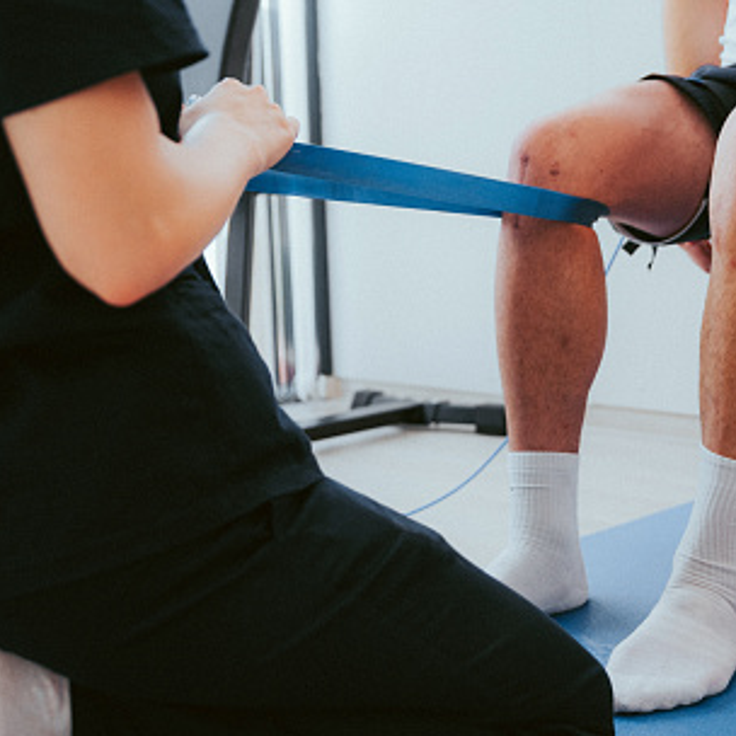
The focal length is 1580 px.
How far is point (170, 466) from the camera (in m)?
0.975
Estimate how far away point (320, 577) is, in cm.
101.8
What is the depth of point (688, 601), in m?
1.322
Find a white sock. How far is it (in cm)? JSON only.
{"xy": [700, 594], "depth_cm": 132.8}
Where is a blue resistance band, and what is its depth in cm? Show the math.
Position in the image: (410, 187)
Edge pixels: (255, 177), (604, 211)
Apparent span = sqrt((604 - 255)**2 + (211 - 177)**2) = 351 px
Actual span ~ 28.1 cm
Distance = focal length * actual span / apparent span = 1580 * 28.1 / 351 = 126.5 cm
